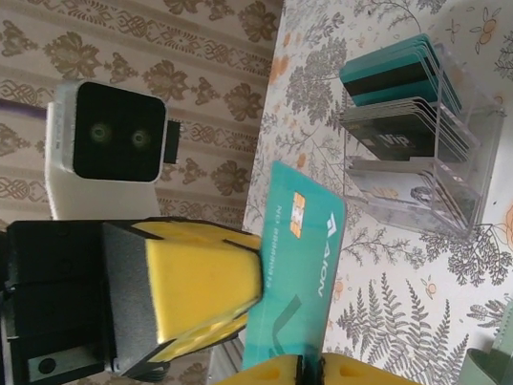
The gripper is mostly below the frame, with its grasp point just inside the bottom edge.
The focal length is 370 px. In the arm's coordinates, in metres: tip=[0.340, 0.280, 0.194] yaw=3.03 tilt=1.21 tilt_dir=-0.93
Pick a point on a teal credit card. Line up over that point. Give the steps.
Teal credit card: pixel (304, 214)
Going straight down, the gripper lands: right of the picture
Gap right in the picture ≈ 0.013 m, after correcting for the viewing angle (in raw pixels, the point is left of the landing spot)
Gap up in the picture ≈ 0.036 m
Picture right, in the arm's axes = (cos(yaw), sin(yaw)) = (cos(3.03), sin(3.03)) = (-0.994, 0.111)
Picture up, in the arm's axes = (-sin(yaw), cos(yaw)) = (-0.111, -0.994)
Move = gap right * picture right + gap up * picture up = 0.013 * (-0.994, 0.111) + 0.036 * (-0.111, -0.994) = (-0.017, -0.034) m
Target = tip + move = (0.340, 0.280) + (-0.017, -0.034) = (0.323, 0.246) m
Distance to move = sqrt((-0.017)^2 + (-0.034)^2) = 0.038 m
Lined up before moving (within 0.02 m)? 0.038 >= 0.02, so no
